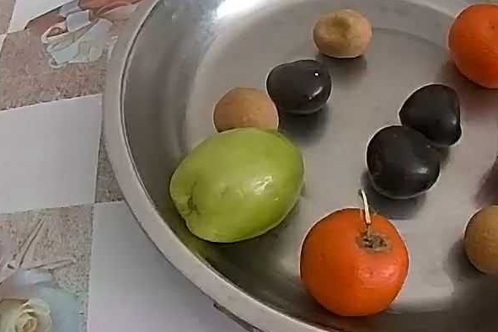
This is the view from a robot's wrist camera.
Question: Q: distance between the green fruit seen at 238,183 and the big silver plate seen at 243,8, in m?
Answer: 0.124 metres

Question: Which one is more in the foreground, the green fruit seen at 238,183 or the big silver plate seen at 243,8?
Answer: the green fruit

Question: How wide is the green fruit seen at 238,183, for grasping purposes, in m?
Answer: 0.047 metres

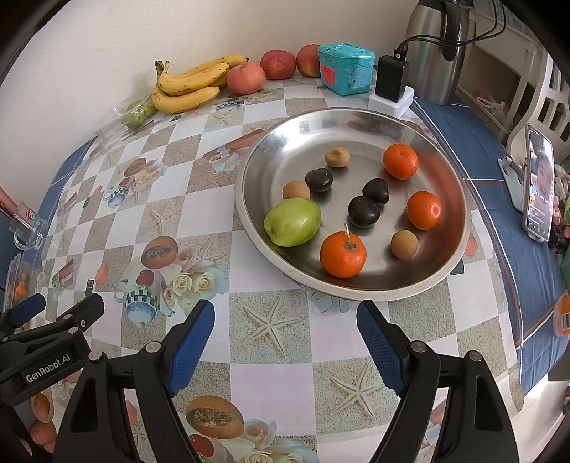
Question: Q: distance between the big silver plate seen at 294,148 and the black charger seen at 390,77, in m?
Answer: 0.181 metres

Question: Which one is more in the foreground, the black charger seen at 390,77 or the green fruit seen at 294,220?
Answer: the green fruit

